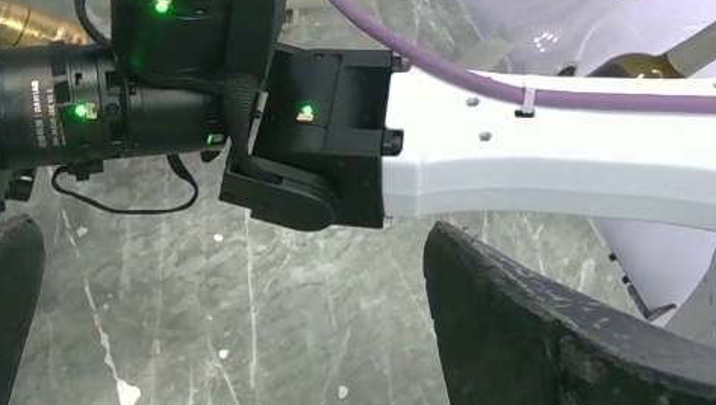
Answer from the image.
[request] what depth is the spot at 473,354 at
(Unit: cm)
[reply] 12.4
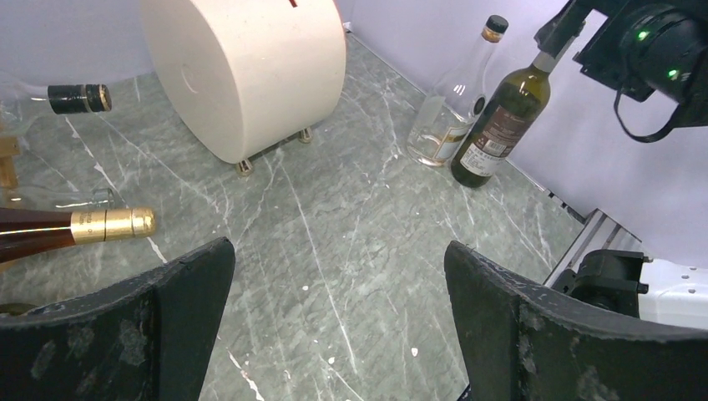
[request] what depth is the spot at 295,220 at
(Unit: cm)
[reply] 52.5
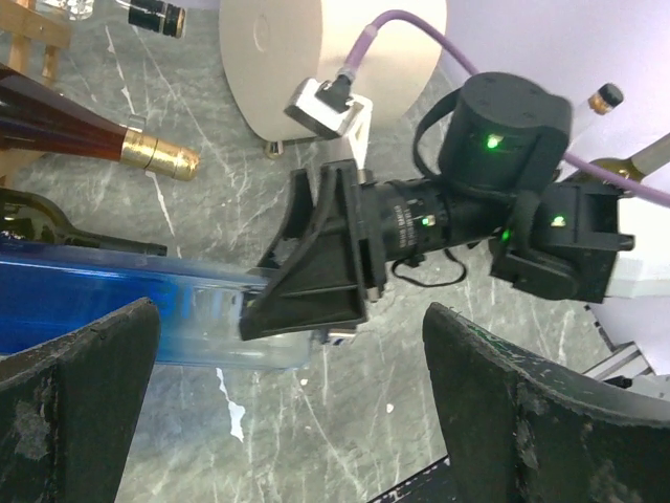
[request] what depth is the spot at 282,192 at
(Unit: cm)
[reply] 58.6
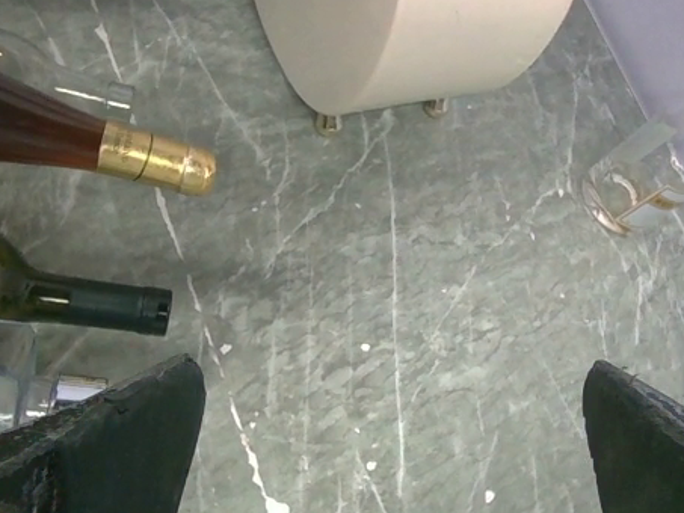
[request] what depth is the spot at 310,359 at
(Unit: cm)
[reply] 51.4
